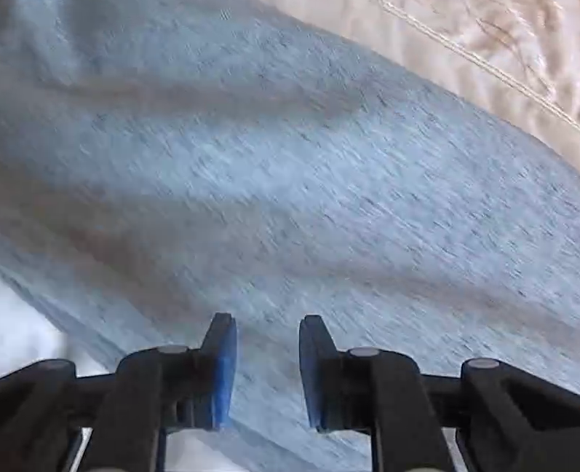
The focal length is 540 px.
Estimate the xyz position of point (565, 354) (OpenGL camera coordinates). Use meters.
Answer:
(0.120, -0.053, -0.209)

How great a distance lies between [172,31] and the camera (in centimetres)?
23.8

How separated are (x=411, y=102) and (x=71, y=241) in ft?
0.528

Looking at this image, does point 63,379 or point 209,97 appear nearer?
point 63,379

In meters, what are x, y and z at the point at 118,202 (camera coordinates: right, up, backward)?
(-0.066, 0.012, -0.201)

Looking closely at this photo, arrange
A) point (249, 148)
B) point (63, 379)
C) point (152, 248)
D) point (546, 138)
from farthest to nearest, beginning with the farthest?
1. point (546, 138)
2. point (249, 148)
3. point (152, 248)
4. point (63, 379)

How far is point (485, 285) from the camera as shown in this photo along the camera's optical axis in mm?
226

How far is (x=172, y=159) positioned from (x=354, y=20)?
0.480 ft

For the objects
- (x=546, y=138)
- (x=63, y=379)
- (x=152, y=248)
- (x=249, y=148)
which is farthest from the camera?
(x=546, y=138)

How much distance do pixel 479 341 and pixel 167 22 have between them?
0.650 ft

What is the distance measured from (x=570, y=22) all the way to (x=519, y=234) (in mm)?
222

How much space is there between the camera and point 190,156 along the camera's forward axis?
0.710 feet

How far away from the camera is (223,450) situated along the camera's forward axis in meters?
0.173

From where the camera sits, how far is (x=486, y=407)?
76 mm

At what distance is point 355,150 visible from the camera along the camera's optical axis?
0.759 feet

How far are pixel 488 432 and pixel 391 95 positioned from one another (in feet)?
0.632

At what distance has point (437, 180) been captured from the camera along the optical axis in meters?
0.237

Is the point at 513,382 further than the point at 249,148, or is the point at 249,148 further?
the point at 249,148

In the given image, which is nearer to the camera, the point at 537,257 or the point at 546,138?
the point at 537,257

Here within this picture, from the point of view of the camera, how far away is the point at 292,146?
226mm

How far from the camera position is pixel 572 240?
24.3cm

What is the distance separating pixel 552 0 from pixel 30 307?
0.407 metres

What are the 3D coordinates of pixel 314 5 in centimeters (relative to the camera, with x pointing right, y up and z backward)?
(1.5, 13.1, -28.9)
